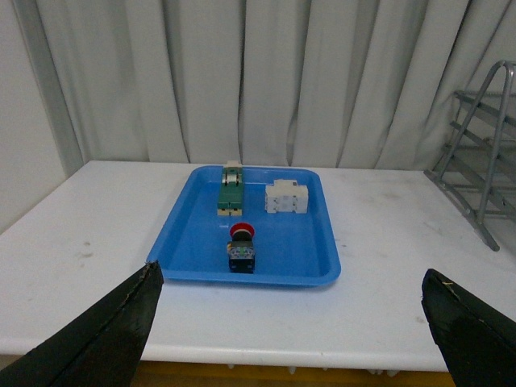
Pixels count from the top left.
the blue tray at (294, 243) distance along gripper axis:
0.339 m
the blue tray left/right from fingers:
0.052 m right
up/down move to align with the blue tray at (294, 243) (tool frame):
0.257 m down
